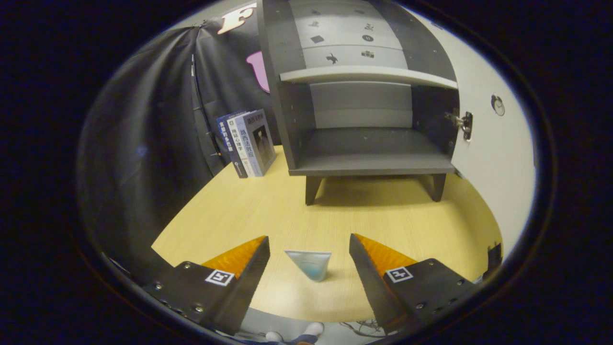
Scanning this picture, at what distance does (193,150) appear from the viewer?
67.0cm

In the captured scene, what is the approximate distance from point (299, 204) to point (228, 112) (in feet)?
2.181

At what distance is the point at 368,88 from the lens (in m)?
0.399

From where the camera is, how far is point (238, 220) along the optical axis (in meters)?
0.382

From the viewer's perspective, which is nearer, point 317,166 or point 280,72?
point 280,72

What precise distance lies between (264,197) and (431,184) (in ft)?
1.686

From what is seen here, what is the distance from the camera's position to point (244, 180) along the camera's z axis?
555mm

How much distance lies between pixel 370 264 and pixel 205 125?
0.923m

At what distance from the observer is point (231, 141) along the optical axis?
473mm

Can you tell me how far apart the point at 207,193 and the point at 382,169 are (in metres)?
0.604

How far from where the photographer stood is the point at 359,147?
36.1 centimetres

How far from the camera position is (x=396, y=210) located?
1.080 feet

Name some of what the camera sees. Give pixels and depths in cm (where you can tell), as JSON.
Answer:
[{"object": "table", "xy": [248, 211], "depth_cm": 41.1}, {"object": "small translucent bluish cup", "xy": [310, 264]}, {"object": "cabinet", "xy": [288, 96], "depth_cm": 25.9}]

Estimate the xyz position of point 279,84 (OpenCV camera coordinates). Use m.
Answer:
(-0.053, -0.183, 0.217)

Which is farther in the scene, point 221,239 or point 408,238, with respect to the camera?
point 221,239

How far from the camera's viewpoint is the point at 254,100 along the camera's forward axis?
62.2 centimetres

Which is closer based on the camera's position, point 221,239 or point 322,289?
point 322,289

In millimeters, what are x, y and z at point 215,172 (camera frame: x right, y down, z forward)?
(-568, -41, 818)
